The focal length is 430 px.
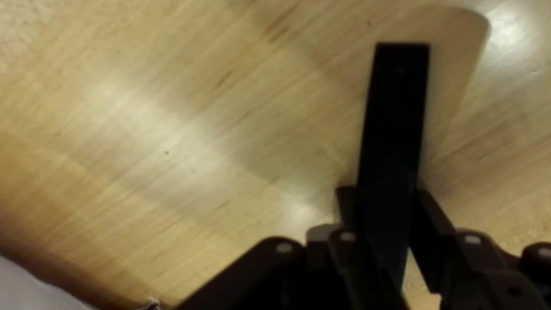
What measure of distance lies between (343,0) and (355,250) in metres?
0.07

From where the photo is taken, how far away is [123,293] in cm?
21.2

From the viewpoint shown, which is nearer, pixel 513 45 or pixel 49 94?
pixel 513 45

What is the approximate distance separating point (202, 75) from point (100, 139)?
0.05 m

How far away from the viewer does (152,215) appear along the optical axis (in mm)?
180

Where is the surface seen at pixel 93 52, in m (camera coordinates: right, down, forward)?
(-0.056, -0.031, 0.140)

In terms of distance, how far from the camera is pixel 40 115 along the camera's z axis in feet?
0.51

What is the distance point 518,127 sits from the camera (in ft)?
0.48

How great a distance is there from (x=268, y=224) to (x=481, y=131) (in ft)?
0.30

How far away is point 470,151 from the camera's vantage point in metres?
0.15

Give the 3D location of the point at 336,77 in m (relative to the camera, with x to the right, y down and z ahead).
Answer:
(0.020, -0.025, 0.139)

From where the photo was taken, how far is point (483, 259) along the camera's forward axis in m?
0.11

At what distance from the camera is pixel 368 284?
9.4 cm

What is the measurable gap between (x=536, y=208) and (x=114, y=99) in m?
0.16

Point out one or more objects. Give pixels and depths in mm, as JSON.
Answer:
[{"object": "black utensil", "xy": [396, 109], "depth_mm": 141}]

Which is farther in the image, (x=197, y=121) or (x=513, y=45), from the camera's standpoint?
(x=197, y=121)

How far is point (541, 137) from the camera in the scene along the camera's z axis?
0.15 m

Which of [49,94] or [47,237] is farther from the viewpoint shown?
[47,237]
